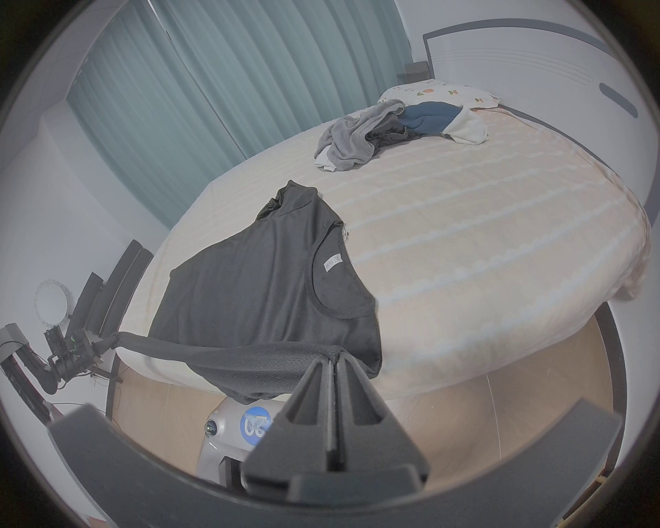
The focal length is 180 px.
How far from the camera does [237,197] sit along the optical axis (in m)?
0.68

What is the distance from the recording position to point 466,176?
286 mm

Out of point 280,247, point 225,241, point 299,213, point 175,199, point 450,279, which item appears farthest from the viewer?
point 175,199

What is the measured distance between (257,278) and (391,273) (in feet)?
0.77

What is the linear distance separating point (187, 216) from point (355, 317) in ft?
4.11

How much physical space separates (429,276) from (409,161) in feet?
1.09

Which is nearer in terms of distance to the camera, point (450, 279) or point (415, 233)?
point (450, 279)

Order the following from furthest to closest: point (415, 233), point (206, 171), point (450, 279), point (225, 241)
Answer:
point (206, 171) > point (225, 241) > point (415, 233) > point (450, 279)

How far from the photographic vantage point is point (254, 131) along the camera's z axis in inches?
49.37

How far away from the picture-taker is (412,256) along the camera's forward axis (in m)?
0.24

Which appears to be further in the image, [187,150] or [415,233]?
[187,150]

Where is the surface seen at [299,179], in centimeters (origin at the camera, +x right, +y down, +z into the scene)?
(-9.5, -26.8, 52.8)

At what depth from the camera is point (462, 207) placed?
0.25m

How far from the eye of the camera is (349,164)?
439 millimetres

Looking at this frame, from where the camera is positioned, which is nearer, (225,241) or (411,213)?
(411,213)

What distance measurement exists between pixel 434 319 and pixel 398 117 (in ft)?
1.85

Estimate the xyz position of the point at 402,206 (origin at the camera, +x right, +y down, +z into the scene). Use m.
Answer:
(0.132, -0.106, 0.304)

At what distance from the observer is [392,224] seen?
28.7 cm

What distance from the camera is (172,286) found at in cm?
45.1

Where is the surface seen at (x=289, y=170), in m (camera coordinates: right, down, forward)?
(-0.154, -0.358, 0.624)

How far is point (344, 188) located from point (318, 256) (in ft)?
0.66

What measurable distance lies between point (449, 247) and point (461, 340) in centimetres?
12.6

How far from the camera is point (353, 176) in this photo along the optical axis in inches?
16.71
